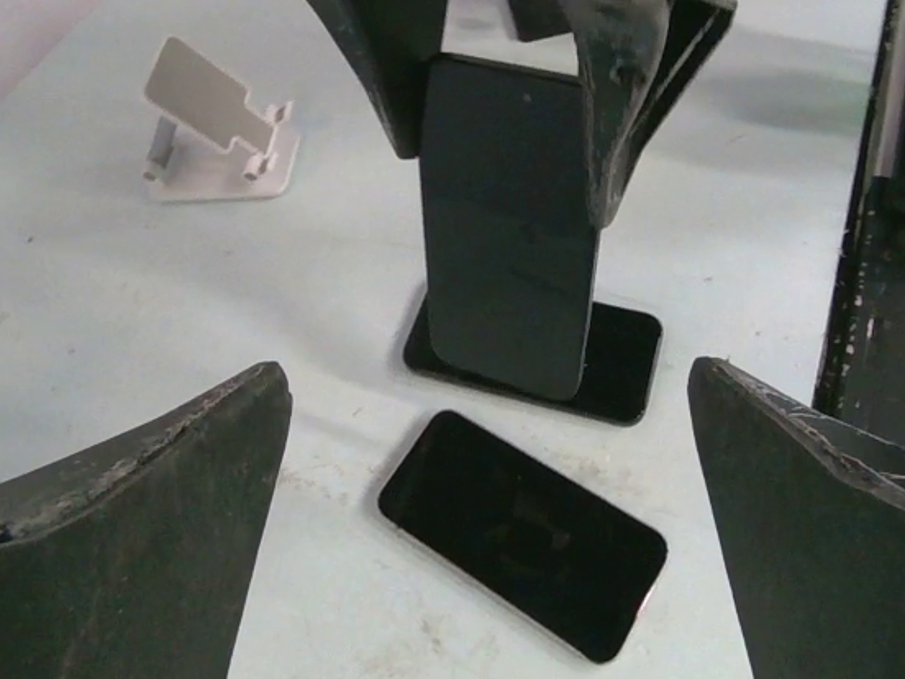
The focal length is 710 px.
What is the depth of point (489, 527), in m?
0.37
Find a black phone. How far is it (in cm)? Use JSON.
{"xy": [566, 556], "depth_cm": 35.6}
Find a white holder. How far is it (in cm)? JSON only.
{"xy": [223, 146], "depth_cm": 48.1}
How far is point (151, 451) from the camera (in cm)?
9.4
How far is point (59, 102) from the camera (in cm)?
62.2
